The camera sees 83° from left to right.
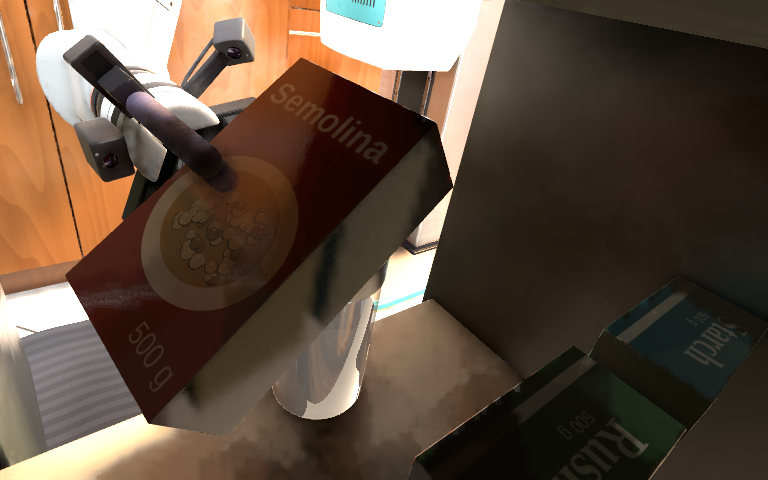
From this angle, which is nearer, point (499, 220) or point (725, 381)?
point (725, 381)

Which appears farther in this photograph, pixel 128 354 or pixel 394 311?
pixel 394 311

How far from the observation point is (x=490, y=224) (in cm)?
43.6

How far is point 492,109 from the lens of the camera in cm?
40.6

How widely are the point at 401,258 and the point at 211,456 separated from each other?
78.5 centimetres

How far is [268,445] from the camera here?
0.335 metres

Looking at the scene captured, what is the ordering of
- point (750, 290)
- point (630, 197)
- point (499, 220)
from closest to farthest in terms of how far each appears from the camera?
point (750, 290) → point (630, 197) → point (499, 220)

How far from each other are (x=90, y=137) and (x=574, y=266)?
37.7 centimetres

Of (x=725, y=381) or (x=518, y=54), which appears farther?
(x=518, y=54)

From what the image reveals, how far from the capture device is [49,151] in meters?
0.955

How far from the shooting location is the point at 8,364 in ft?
1.579

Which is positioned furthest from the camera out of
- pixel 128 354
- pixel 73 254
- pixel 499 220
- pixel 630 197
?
pixel 73 254

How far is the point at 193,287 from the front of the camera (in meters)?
0.201

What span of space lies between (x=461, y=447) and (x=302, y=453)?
21.7cm

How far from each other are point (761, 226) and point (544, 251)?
153 mm

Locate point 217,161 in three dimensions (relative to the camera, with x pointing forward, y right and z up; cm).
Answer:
(22.7, -8.7, 4.1)

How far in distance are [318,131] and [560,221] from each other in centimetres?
24.1

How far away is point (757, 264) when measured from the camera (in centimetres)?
27.5

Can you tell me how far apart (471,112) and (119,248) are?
86.7cm

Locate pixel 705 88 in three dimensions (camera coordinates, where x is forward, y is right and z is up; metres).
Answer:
(0.278, 0.205, 0.097)

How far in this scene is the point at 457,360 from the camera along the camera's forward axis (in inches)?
17.56

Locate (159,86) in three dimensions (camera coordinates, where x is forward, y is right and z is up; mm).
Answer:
(312, -161, 110)

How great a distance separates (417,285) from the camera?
0.994m
